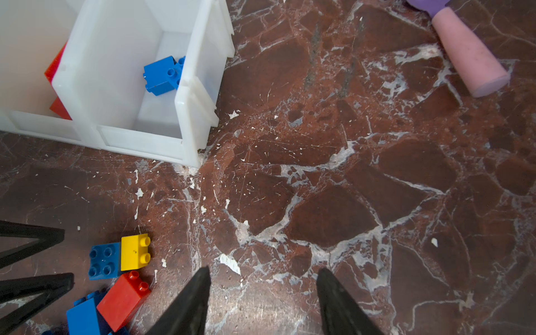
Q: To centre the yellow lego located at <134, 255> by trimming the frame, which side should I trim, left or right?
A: right
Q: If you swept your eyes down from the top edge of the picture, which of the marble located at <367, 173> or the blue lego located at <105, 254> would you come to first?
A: the marble
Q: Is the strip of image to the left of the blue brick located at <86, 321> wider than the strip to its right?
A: no
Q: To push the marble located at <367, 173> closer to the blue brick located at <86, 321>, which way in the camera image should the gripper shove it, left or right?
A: left
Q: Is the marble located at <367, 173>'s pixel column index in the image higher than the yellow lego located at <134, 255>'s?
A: yes
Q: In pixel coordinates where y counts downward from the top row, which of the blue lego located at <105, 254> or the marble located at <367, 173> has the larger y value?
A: the blue lego
